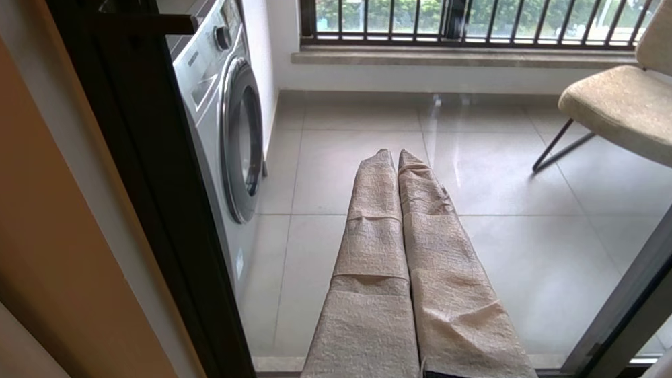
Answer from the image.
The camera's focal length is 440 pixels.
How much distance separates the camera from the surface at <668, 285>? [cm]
85.6
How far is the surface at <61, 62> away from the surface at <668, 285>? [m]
1.127
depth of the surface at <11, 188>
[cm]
59.2
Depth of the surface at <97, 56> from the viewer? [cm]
55.8
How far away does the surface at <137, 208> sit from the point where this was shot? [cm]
72.7
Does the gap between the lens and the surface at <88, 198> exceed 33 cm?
yes
